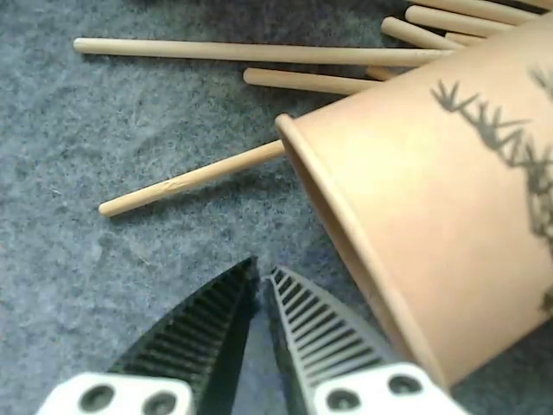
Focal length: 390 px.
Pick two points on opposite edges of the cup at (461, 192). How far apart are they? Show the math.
True size: about 5.6 cm
Edge pixels: (415, 70), (518, 340)
Size in pixels = sqrt((518 - 415)^2 + (340 - 70)^2) = 289 px
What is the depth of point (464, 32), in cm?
13.5
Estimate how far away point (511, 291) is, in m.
0.065
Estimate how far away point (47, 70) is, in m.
0.153
